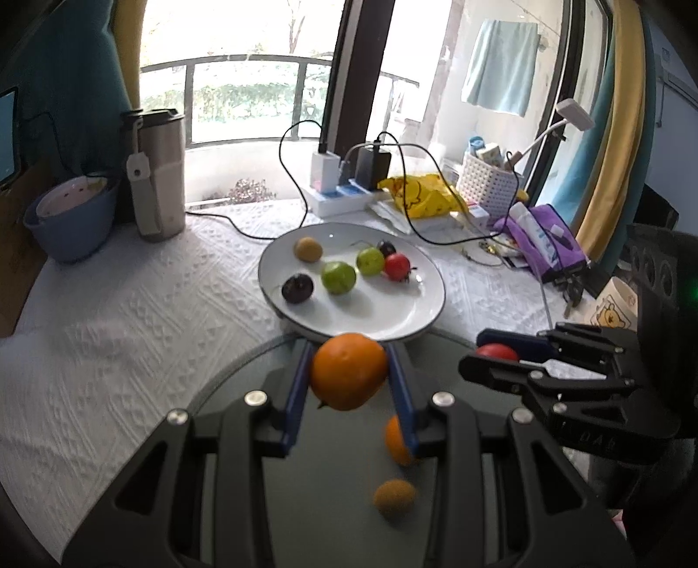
- Measure how much further back point (403, 129) is relative to point (381, 334).
(a) 37.7cm (b) 162.8cm (c) 61.4cm (d) 100.0cm
- b
- Point (387, 215) vs point (486, 456): is the first one farther from the camera?
(a) Yes (b) No
- a
- Does the camera see point (496, 379) from a shorter distance than point (330, 266)?
(a) Yes (b) No
- a
- Check: point (428, 88) nearer than 300cm to camera?
(a) No (b) Yes
- b
- how far away is point (428, 88) from point (486, 456)
(a) 111.2cm (b) 231.7cm
- b
